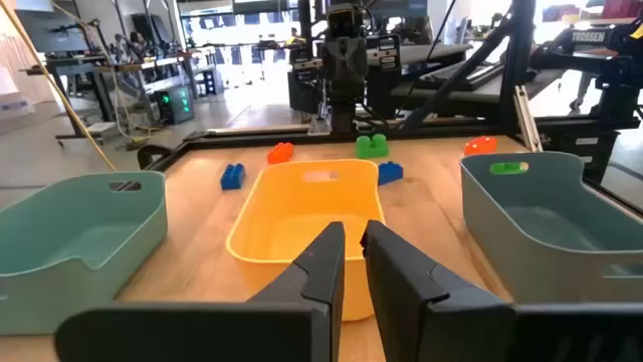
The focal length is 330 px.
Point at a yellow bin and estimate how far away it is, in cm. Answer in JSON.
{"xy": [306, 194], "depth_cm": 43.0}
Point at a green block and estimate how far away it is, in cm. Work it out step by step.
Location: (372, 149)
Opposite edges: (356, 147), (387, 144)
Size in the image = sqrt((387 - 356)^2 + (147 - 144)^2) = 31 px
Real size: about 6.1 cm
Distance = focal length * real size / size in the image = 330 * 6.1 / 31 = 64.9 cm
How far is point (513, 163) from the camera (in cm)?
41.3
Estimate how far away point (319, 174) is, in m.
0.42
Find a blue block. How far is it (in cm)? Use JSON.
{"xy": [392, 171], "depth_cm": 53.7}
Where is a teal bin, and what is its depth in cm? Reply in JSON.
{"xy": [83, 230], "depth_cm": 42.7}
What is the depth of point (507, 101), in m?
0.70
